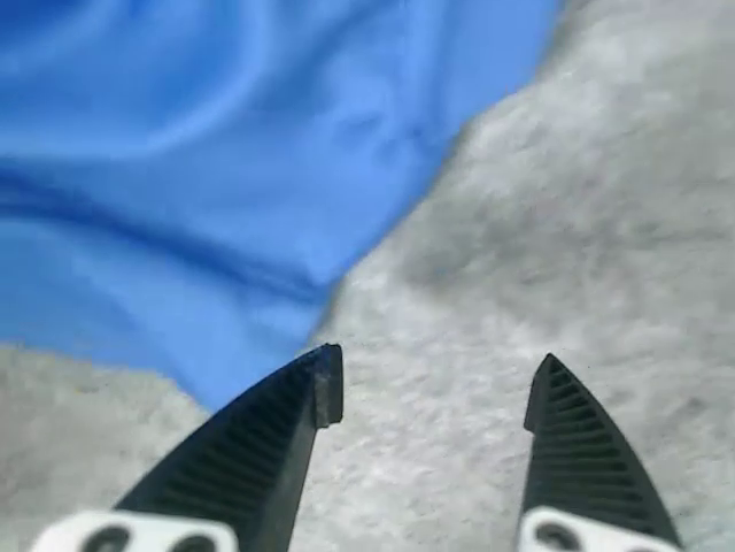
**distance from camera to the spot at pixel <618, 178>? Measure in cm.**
12.9 cm

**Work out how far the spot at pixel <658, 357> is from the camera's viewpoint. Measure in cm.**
15.6 cm

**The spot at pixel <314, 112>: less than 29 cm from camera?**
Yes

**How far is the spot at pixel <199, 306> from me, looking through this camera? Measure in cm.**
15.3 cm

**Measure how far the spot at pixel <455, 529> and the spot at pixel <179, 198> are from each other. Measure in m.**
0.160 m

